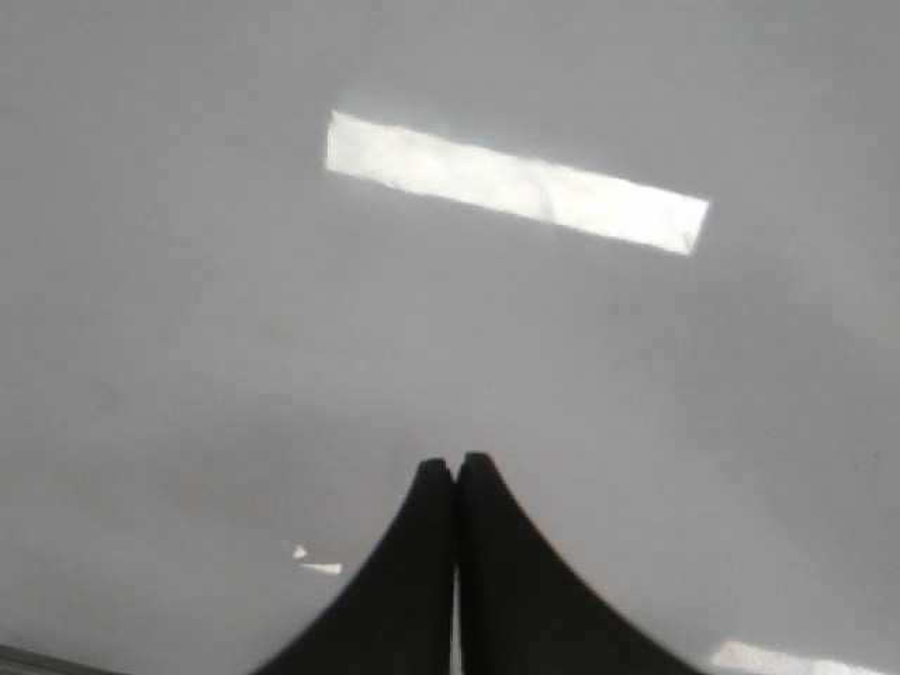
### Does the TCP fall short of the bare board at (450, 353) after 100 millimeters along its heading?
Nope.

